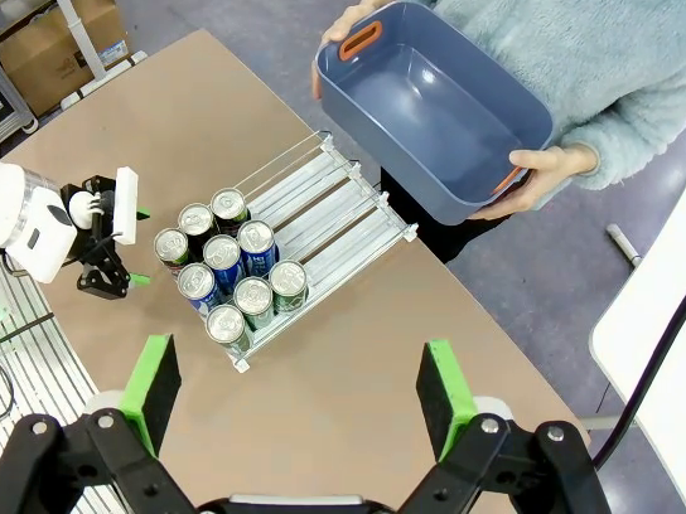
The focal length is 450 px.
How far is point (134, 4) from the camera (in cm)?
224.5
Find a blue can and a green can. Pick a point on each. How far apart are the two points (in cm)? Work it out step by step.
Blue can: pixel (256, 237), depth ≈ 63.1 cm
Green can: pixel (286, 277), depth ≈ 60.6 cm
Difference across the image ≈ 6.8 cm
Depth difference = 63.1 - 60.6 = 2.5 cm
Distance = √(difference across the image² + depth difference²) = √(6.8² + 2.5²) = 7.2 cm
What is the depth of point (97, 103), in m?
0.907
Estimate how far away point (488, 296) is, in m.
1.658
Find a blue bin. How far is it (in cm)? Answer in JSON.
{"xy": [430, 105], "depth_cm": 63.1}
